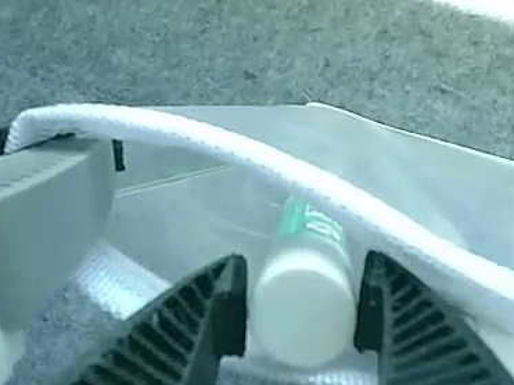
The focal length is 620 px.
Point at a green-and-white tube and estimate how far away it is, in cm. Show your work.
Position in the image: (302, 310)
Edge pixels: (261, 272), (355, 299)
Size in the image = √((355 - 261)² + (299 - 272)²) = 98 px
Real size ≈ 1.9 cm
Distance = focal length · real size / size in the image = 620 · 1.9 / 98 = 12.0 cm
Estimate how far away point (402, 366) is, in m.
0.095
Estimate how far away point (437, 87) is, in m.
0.332
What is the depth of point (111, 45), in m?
0.406
